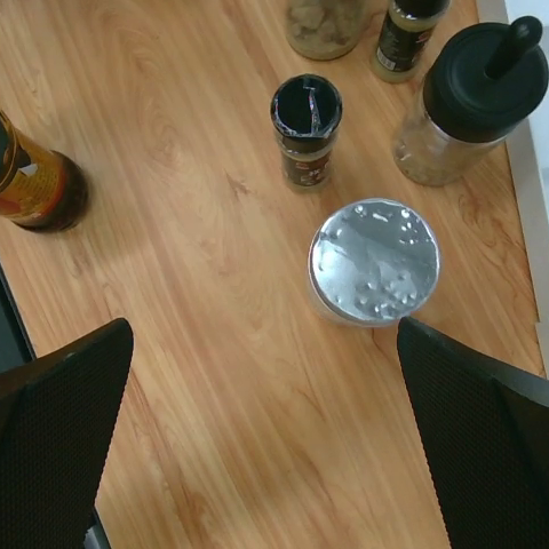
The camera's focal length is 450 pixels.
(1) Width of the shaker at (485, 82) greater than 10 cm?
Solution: No.
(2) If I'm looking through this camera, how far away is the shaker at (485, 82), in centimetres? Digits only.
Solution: 24.1
